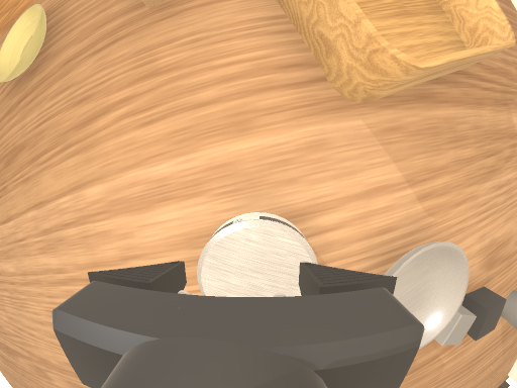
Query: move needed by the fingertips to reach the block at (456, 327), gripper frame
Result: Right: 21.7 centimeters, then down: 9.7 centimeters, then forward: 1.3 centimeters
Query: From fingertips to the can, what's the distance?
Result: 2.2 centimeters
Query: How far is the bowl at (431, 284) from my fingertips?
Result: 20.3 centimeters
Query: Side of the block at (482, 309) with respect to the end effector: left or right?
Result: Right
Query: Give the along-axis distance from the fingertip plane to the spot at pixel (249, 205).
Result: 5.6 centimeters
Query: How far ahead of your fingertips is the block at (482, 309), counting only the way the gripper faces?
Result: 1.7 centimeters
